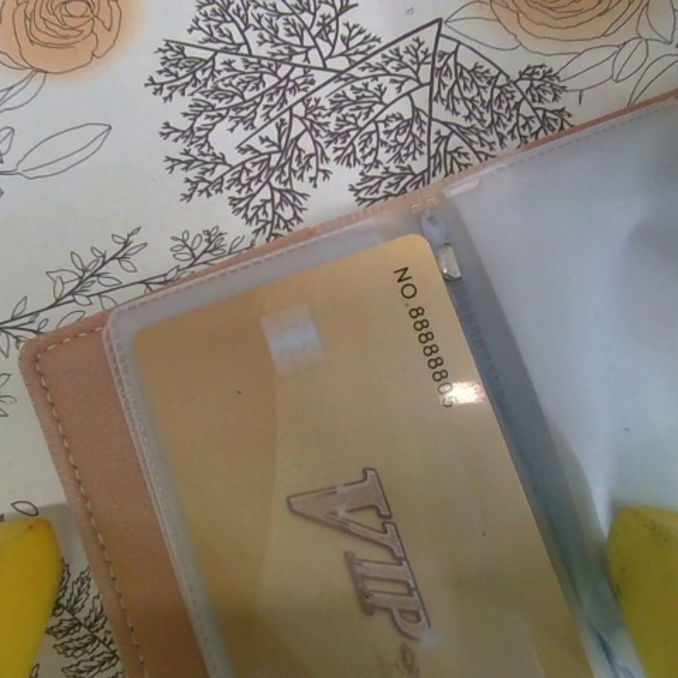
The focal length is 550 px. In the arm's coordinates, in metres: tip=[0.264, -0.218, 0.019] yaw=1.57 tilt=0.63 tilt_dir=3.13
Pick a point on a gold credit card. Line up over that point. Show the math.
Gold credit card: at (343, 466)
Where the gripper would land: (331, 541)
Gap right in the picture ≈ 0.003 m
Gap up in the picture ≈ 0.012 m
Picture right, in the arm's axes = (cos(yaw), sin(yaw)) = (cos(1.57), sin(1.57)) = (0.001, 1.000)
Picture up, in the arm's axes = (-sin(yaw), cos(yaw)) = (-1.000, 0.001)
Move = gap right × picture right + gap up × picture up = 0.003 × (0.001, 1.000) + 0.012 × (-1.000, 0.001) = (-0.012, 0.003) m
Goal = tip + move = (0.264, -0.218) + (-0.012, 0.003) = (0.252, -0.215) m
Length of the move = √((-0.012)² + 0.003²) = 0.012 m
Lined up to begin with (within 0.02 m)? 0.012 < 0.02, so yes
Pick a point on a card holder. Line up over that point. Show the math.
Card holder: at (78, 425)
Where the gripper would land: (331, 541)
Gap right in the picture ≈ -0.045 m
Gap up in the picture ≈ 0.020 m
Picture right, in the arm's axes = (cos(yaw), sin(yaw)) = (cos(1.57), sin(1.57)) = (0.001, 1.000)
Picture up, in the arm's axes = (-sin(yaw), cos(yaw)) = (-1.000, 0.001)
Move = gap right × picture right + gap up × picture up = -0.045 × (0.001, 1.000) + 0.020 × (-1.000, 0.001) = (-0.020, -0.045) m
Goal = tip + move = (0.264, -0.218) + (-0.020, -0.045) = (0.244, -0.263) m
Length of the move = √((-0.020)² + (-0.045)²) = 0.049 m
Lined up to begin with (within 0.02 m)? 0.049 ≥ 0.02, so no
